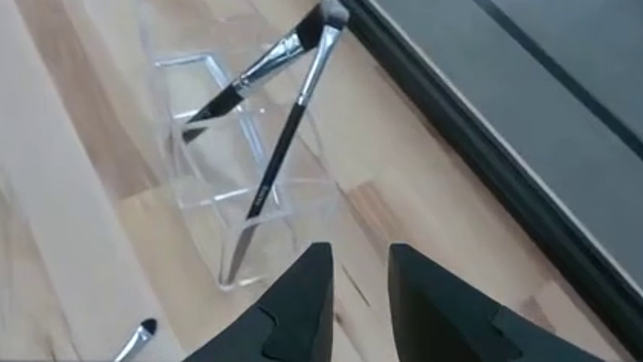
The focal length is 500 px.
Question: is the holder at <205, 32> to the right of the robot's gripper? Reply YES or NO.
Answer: NO

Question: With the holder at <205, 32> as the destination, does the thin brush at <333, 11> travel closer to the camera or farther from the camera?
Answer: Farther

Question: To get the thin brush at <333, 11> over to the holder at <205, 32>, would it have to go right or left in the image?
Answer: Left

